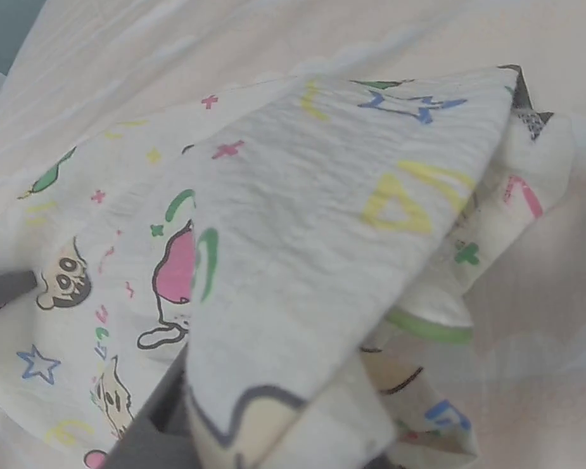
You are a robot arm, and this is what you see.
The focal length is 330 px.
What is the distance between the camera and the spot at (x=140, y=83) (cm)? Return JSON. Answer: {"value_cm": 25.0}
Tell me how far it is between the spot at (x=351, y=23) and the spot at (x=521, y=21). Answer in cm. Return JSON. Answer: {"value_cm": 9.2}
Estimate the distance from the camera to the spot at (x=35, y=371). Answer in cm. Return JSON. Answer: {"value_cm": 15.8}
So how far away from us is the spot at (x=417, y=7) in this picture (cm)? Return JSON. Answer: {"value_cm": 14.5}
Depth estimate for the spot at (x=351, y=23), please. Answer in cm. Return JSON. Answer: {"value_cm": 16.2}
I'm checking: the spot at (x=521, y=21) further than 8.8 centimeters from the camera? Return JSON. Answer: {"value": true}
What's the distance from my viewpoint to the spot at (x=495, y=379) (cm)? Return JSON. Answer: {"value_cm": 11.0}
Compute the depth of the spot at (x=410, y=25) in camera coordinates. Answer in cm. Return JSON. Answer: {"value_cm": 14.5}
